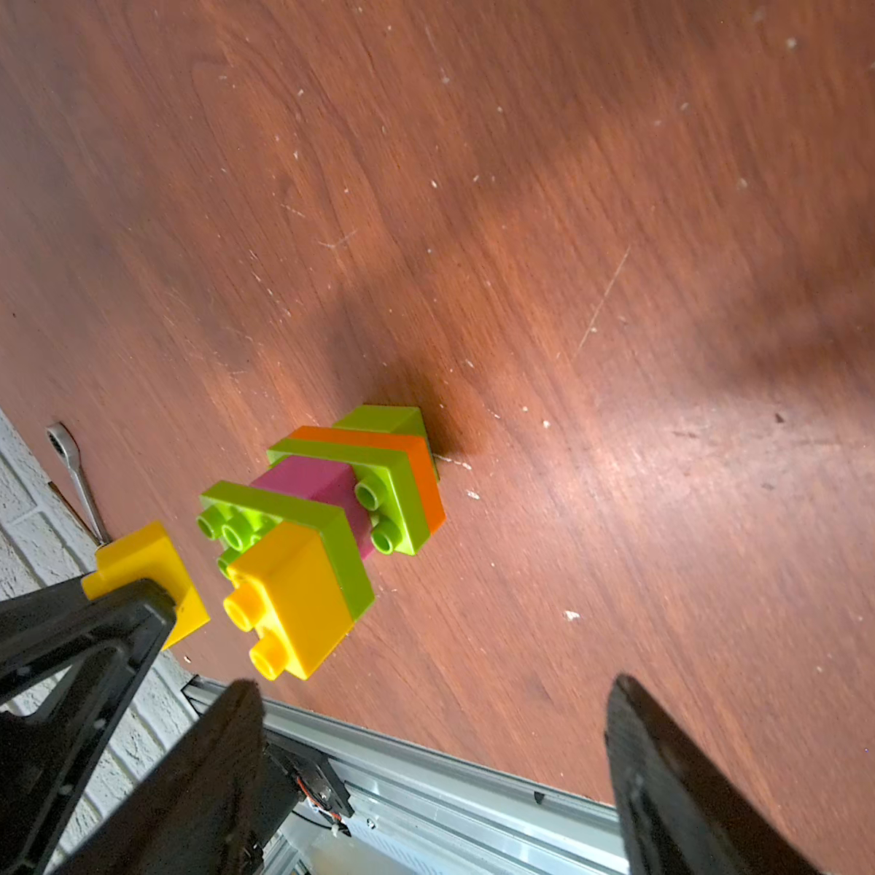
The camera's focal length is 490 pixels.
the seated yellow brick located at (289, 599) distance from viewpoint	12.3 centimetres.
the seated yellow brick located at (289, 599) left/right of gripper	Left.
